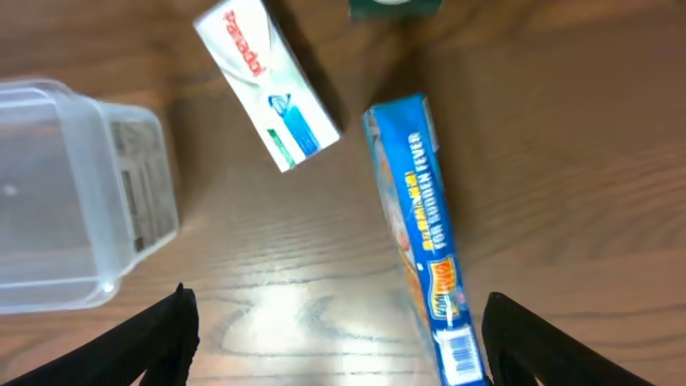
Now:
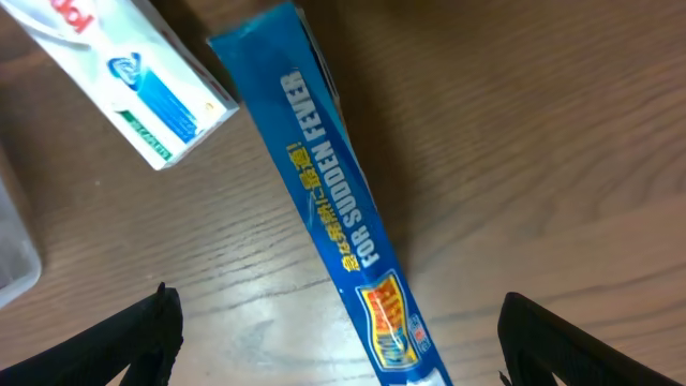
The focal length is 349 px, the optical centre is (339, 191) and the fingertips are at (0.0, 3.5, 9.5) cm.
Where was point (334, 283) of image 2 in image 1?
[411, 259]
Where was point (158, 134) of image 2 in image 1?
[289, 148]
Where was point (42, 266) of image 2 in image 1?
[178, 227]
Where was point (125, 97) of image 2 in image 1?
[275, 120]
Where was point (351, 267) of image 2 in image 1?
[427, 247]
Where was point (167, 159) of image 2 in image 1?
[291, 165]
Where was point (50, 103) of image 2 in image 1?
[213, 114]
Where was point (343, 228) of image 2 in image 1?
[428, 224]
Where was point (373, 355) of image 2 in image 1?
[429, 307]
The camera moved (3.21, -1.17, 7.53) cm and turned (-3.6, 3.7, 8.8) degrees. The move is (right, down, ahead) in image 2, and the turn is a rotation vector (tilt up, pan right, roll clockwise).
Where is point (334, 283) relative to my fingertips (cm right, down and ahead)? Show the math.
Match in image 1: (411, 259)
Lens distortion: small
With the camera's turn undone = (411, 259) rotated by (3.6, -3.7, -8.8) degrees = (395, 226)
Disparity in x = 395 − 334 = 61 px
Pixels from centre = 395 − 339 = 56 px
Depth = (focal length × move right − pixels from centre × move ahead) ÷ disparity = (349 × 3.21 − 56 × 7.53) ÷ 61 = (1120.29 − 421.68) ÷ 61 = 698.61 ÷ 61 = 11.5 cm
Right of the camera = (x − centre x) × depth ÷ focal length = (334 − 339) × 11.5 ÷ 349 = -0.2 cm
Down from the camera = (y − centre y) × depth ÷ focal length = (283 − 191) × 11.5 ÷ 349 = 3.0 cm
From the fingertips = (right, down, depth) − fingertips = (-0.2, 3.0, 11.5) − (0.0, 3.5, 9.5) = (-0.2, -0.5, 2.0) cm
Between the fingers? no
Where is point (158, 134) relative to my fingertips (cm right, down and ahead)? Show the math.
Match in image 1: (289, 148)
Lens distortion: small
With the camera's turn undone = (289, 148) rotated by (3.6, -3.7, -8.8) degrees = (257, 135)
Disparity in x = 257 − 158 = 99 px
Pixels from centre = 257 − 339 = -82 px
Depth = (focal length × move right − pixels from centre × move ahead) ÷ disparity = (349 × 3.21 − (-82) × 7.53) ÷ 99 = (1120.29 − (-617.46)) ÷ 99 = 1737.75 ÷ 99 = 17.6 cm
Right of the camera = (x − centre x) × depth ÷ focal length = (158 − 339) × 17.6 ÷ 349 = -9.1 cm
Down from the camera = (y − centre y) × depth ÷ focal length = (134 − 191) × 17.6 ÷ 349 = -2.9 cm
From the fingertips = (right, down, depth) − fingertips = (-9.1, -2.9, 17.6) − (0.0, 3.5, 9.5) = (-9.1, -6.4, 8.1) cm
Between the fingers? no
